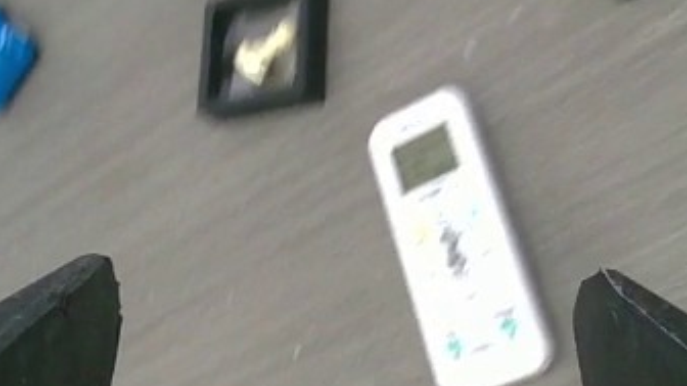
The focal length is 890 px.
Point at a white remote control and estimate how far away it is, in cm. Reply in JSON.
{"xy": [475, 305], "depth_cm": 36.1}
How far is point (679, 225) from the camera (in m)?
0.351
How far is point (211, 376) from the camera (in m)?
0.443
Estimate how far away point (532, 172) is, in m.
0.388
